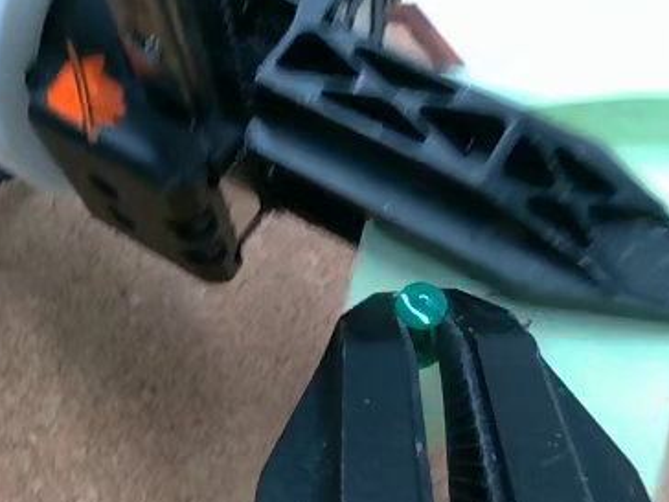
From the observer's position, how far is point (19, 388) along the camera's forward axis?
17.9cm

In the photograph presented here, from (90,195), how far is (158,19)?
45 millimetres

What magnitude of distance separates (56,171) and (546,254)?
0.297ft

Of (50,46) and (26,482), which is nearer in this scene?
(50,46)

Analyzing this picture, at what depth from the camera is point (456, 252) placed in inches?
4.44

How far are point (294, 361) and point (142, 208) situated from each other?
0.104 m

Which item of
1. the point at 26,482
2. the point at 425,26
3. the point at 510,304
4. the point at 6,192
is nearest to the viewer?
the point at 510,304

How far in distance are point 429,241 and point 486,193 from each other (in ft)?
0.040

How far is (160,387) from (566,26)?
1.300 ft

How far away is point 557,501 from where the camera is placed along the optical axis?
0.201 feet

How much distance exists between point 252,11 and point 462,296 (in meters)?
0.065

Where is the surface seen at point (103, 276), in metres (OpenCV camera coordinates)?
(-0.067, 0.008, 0.209)

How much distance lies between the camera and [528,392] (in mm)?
73

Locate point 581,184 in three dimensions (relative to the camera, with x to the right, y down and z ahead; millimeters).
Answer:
(38, -10, 111)

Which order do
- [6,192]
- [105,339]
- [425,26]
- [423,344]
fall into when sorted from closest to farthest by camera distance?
1. [423,344]
2. [105,339]
3. [6,192]
4. [425,26]

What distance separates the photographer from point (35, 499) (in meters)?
0.162

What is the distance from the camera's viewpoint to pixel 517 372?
0.248 feet

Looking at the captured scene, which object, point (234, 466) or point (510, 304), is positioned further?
point (234, 466)

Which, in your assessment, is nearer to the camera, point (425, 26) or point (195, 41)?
point (195, 41)

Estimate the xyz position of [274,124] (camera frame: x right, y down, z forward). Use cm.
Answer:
(-1.0, -2.1, 11.9)

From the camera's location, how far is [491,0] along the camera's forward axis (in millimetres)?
464

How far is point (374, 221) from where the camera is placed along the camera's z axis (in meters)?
0.120

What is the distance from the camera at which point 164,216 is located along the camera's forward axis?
0.377 feet
